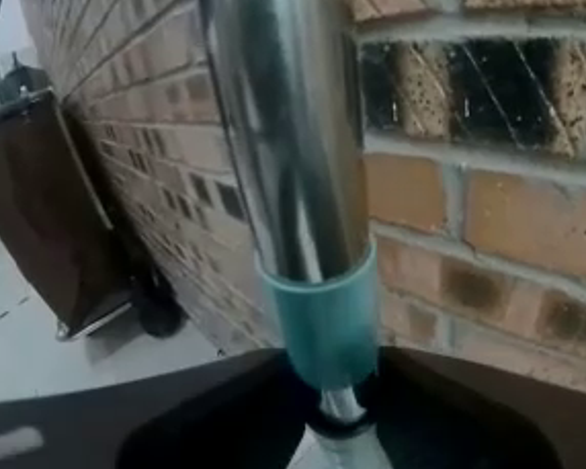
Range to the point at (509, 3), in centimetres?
about 8.0cm
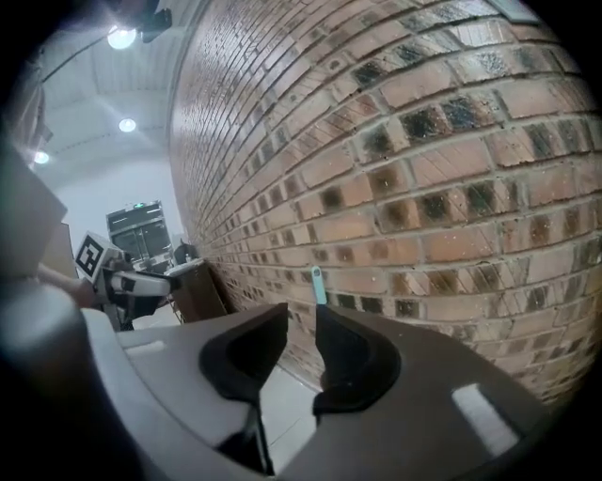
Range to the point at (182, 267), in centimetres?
about 106.3cm
